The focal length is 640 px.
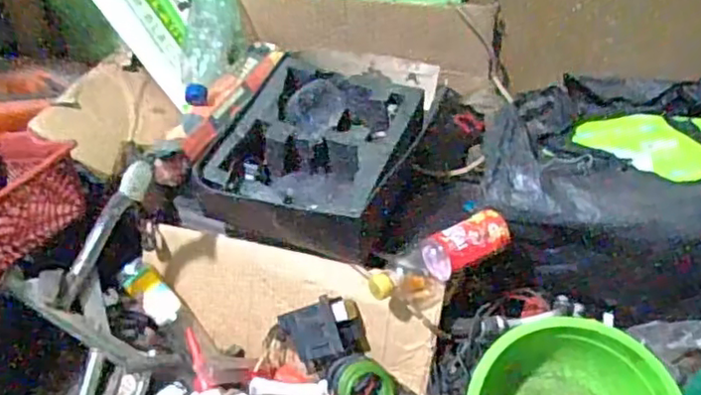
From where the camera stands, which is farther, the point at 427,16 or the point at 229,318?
the point at 427,16

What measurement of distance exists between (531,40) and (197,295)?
24.36 inches

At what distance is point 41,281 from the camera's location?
738 mm

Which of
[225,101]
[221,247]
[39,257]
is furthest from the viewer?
[225,101]

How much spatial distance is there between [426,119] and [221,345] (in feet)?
1.358

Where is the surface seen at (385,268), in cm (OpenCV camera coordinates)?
(4.2, 8.4, 76.1)

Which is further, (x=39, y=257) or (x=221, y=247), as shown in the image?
(x=221, y=247)

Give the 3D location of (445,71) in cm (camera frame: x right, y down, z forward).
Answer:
(15.6, -20.6, 105.3)

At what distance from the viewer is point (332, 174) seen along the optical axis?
843mm

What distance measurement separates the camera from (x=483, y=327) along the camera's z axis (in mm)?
830

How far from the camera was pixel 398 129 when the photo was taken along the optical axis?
820 millimetres

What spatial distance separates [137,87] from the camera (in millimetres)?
960

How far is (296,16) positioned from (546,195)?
0.506 metres

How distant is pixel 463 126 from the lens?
37.63 inches

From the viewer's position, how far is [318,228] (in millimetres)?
788

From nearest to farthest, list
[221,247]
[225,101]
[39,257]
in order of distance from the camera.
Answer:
[39,257]
[221,247]
[225,101]

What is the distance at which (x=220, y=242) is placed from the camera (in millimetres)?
843

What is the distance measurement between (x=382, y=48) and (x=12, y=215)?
0.610 metres

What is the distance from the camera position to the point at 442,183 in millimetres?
896

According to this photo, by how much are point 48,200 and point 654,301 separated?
76.7cm

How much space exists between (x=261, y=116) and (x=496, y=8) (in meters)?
0.398

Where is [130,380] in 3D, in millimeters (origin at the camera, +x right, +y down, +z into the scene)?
(-271, 226, 791)

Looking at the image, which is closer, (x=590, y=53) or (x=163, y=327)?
(x=163, y=327)
